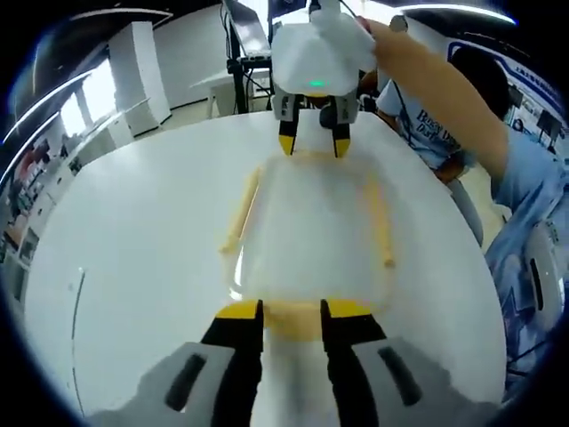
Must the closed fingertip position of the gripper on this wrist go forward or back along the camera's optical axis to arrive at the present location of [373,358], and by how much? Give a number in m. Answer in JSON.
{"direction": "back", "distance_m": 0.078}

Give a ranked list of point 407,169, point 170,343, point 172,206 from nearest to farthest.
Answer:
point 170,343
point 172,206
point 407,169

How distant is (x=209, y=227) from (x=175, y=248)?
0.047 meters

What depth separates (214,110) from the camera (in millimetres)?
2588

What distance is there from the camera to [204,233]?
191mm

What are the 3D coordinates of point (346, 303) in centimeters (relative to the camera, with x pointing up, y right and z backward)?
(-5.1, 3.2, -9.3)

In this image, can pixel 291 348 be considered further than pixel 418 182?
No

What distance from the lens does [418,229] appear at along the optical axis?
18.1 cm

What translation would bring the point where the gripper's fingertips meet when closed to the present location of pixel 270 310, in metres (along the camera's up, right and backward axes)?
(-0.029, -0.012, -0.013)

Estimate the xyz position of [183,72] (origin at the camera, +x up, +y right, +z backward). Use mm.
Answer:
(3119, -2349, -2805)

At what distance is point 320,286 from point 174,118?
4254 millimetres

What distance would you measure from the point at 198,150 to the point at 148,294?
27.5 cm

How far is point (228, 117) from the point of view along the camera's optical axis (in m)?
0.436

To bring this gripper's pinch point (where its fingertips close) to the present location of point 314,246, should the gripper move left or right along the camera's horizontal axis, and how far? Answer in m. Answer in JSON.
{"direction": "right", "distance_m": 0.027}

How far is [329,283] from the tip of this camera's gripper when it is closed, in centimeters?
4.7

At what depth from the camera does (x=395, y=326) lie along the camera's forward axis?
0.118m

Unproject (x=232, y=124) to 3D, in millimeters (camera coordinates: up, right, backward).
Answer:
(212, -135, -401)

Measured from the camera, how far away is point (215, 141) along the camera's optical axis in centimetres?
34.0

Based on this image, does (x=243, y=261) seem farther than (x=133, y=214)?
No

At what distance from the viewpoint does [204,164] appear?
28.5 centimetres

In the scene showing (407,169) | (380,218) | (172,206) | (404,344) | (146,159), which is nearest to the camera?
(404,344)

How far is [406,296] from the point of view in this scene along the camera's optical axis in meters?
0.133

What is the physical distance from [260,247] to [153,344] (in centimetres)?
15.1

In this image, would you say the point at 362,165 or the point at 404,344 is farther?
the point at 362,165

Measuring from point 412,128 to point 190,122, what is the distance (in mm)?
3219

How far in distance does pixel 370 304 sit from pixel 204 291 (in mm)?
146

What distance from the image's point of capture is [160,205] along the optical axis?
0.226m
